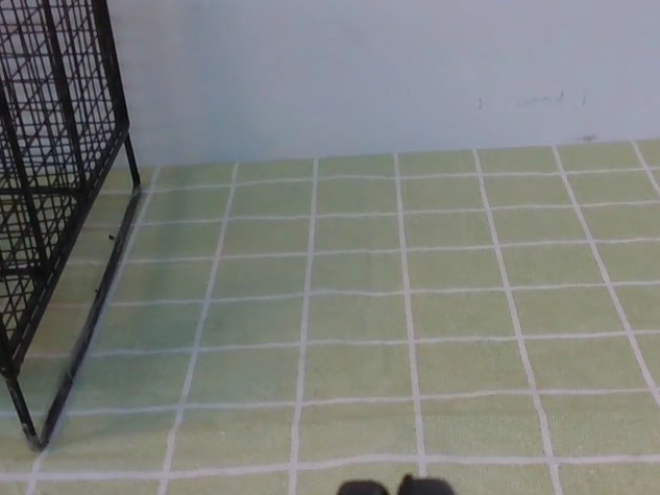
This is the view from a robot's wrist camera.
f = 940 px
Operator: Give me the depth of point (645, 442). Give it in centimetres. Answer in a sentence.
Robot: Looking through the camera, point (645, 442) is about 34.8 cm away.
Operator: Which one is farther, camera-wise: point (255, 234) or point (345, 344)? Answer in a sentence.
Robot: Comparing point (255, 234) with point (345, 344), the object at greater depth is point (255, 234).
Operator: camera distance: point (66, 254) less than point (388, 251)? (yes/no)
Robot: yes
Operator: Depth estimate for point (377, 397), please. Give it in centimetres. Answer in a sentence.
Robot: Point (377, 397) has a depth from the camera of 38.4 cm.
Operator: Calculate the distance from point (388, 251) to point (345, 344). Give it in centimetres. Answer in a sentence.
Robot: A string stretched from point (388, 251) to point (345, 344) would measure 8.4 cm.
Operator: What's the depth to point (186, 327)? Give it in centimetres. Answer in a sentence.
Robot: The distance from the camera to point (186, 327) is 44.0 cm.
